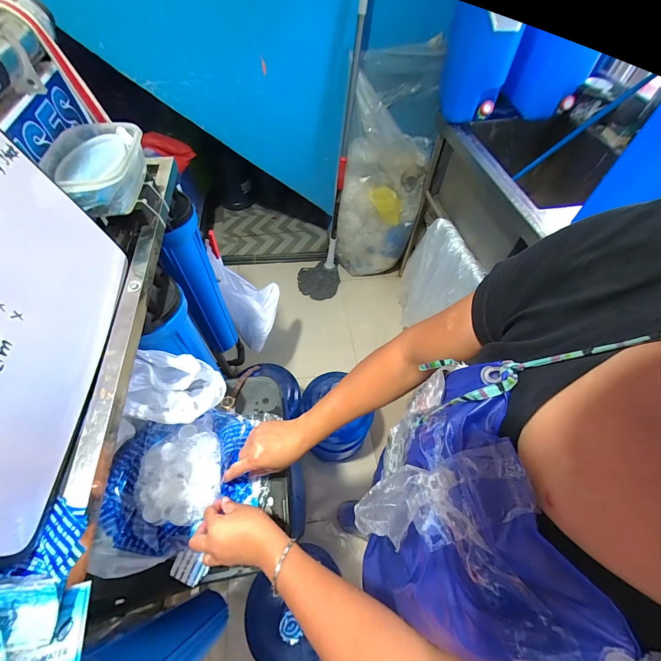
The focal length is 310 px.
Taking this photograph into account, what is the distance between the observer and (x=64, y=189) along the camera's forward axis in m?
0.407

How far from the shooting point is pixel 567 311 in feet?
0.724

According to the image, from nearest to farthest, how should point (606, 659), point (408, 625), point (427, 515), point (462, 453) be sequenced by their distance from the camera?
point (606, 659) < point (462, 453) < point (427, 515) < point (408, 625)

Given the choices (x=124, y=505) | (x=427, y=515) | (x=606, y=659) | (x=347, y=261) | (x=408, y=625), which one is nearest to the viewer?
(x=606, y=659)

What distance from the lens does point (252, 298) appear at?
1085mm

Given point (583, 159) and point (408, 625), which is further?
point (583, 159)

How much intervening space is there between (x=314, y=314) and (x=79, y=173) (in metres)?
1.368

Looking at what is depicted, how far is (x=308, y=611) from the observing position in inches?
12.72

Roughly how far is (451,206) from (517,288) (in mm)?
1064

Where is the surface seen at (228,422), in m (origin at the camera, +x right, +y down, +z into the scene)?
(-0.183, 0.164, 0.553)

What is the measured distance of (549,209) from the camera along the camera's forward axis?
2.722 ft

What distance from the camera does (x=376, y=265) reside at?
177.6cm

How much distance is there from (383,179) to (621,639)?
1507mm

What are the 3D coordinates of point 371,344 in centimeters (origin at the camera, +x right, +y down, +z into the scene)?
(21.3, 7.2, 162.4)

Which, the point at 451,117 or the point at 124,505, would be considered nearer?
the point at 124,505

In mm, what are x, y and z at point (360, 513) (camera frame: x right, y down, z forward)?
(24, 146, 246)

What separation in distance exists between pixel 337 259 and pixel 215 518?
1.564 metres

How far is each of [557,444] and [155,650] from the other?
0.549 m

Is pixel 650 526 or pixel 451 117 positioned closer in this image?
pixel 650 526

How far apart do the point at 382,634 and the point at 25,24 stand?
855 mm

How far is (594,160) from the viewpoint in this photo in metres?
1.201

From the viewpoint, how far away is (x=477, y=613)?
20.9 centimetres

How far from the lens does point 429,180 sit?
1435 mm
